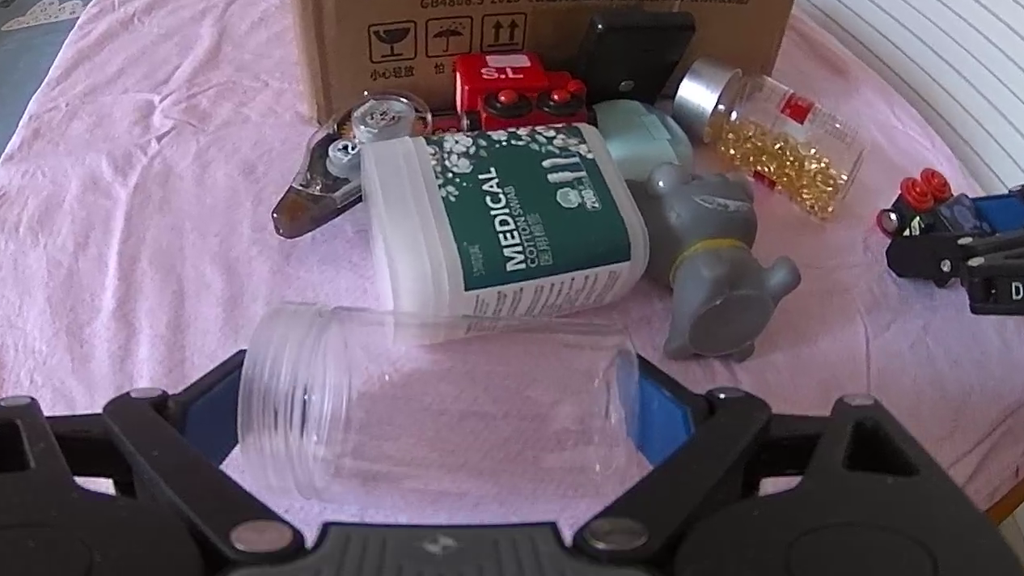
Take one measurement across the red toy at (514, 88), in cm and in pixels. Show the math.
True size: about 5.3 cm
Edges: (455, 93), (584, 84)
Apparent size = sqrt((584 - 455)^2 + (93 - 84)^2) = 129 px
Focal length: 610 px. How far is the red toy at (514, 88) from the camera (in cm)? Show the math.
Depth = focal length * true size / apparent size = 610 * 5.3 / 129 = 25.1 cm
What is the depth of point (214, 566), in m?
0.058
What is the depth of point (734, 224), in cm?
18.9
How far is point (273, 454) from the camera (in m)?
0.112
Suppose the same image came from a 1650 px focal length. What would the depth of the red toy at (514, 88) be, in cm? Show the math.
Depth = focal length * true size / apparent size = 1650 * 5.3 / 129 = 67.8 cm
